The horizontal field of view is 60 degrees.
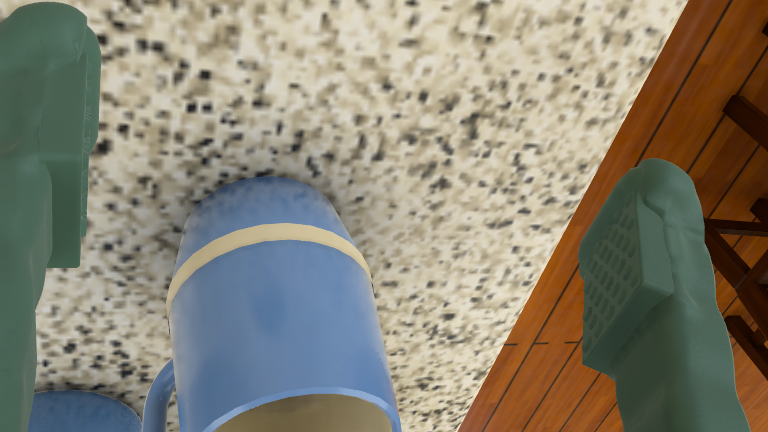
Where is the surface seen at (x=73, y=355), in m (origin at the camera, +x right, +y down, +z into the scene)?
(-0.181, 0.081, 0.390)

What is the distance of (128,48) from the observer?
0.919 feet

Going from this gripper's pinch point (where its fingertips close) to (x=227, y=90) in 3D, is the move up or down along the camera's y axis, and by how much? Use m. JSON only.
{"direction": "up", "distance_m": 0.043}

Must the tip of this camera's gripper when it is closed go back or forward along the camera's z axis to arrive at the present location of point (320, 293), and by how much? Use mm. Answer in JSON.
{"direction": "forward", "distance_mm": 145}

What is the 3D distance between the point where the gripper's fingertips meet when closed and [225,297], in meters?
0.162

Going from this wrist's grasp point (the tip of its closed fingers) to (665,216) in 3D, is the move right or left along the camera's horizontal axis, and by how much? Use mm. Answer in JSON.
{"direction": "right", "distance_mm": 56}

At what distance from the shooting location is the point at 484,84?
335mm

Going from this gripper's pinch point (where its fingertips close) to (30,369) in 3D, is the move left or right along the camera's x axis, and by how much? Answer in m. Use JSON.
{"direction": "left", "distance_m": 0.036}

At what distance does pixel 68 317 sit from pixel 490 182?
0.808 ft

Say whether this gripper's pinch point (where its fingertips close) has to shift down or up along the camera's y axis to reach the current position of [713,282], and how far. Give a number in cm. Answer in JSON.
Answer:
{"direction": "down", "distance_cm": 2.5}

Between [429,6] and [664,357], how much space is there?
23.2 centimetres

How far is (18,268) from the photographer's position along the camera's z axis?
0.076 m

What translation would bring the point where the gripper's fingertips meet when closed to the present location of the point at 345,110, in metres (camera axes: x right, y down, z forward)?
(-0.015, -0.037, 0.190)

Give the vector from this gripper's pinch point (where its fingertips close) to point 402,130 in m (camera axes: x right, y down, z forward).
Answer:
(0.013, -0.030, 0.206)

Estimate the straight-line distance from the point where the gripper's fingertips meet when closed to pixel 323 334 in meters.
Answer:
0.144

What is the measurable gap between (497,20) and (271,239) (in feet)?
0.477

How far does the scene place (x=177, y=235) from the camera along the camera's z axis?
351mm

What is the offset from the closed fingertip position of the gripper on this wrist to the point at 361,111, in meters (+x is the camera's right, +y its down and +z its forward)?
(-0.008, -0.037, 0.193)

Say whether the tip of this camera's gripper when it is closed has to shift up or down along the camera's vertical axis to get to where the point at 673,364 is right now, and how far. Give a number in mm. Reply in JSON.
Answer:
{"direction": "down", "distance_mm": 36}

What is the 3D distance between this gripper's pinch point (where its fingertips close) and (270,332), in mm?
145
